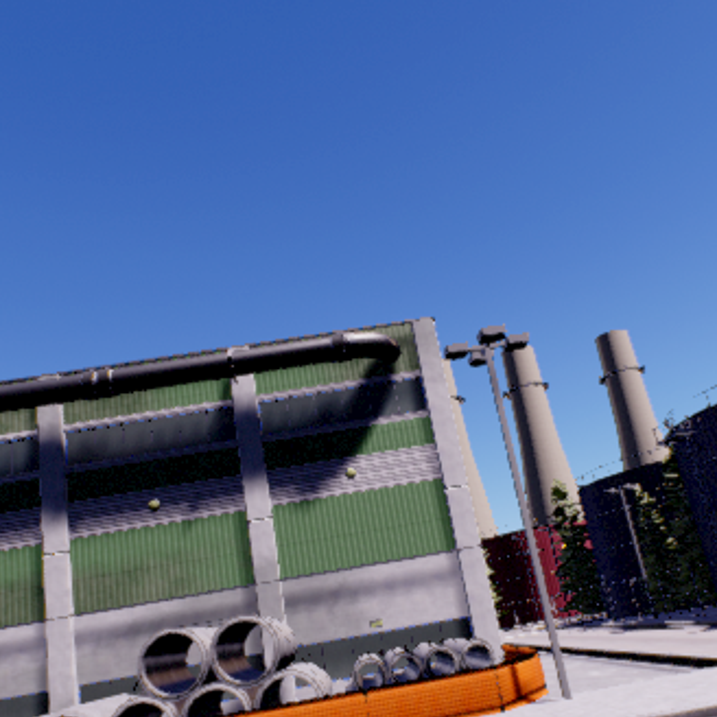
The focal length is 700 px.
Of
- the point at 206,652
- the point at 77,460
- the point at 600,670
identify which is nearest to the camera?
the point at 206,652

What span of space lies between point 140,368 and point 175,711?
1357 centimetres

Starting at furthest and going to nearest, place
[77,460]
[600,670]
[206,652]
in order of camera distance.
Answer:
[77,460] > [600,670] > [206,652]

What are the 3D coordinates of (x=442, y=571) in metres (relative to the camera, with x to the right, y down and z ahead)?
(3.32, 8.52, 26.73)

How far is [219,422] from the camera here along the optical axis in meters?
29.2

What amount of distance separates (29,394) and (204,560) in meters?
9.50

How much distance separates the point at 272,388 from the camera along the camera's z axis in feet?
97.4

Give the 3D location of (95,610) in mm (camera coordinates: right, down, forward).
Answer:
(-10045, 9761, 26009)

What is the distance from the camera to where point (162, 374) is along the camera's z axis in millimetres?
28131

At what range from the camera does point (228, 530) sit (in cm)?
2741

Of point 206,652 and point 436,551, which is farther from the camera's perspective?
point 436,551

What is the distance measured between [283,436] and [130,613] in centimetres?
906

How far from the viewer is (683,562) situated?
5178 cm

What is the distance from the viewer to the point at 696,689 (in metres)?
14.8

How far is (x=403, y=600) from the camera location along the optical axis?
26321 mm

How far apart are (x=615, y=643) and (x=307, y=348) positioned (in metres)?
22.4

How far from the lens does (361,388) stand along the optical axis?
29.8m

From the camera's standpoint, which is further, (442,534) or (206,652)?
(442,534)

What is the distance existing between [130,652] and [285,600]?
6.13 m

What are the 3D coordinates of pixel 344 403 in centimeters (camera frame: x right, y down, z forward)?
(-59, 208, 2953)

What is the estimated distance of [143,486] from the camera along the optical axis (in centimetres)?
2810

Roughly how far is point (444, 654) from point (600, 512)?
44946 mm

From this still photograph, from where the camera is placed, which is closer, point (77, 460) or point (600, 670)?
point (600, 670)
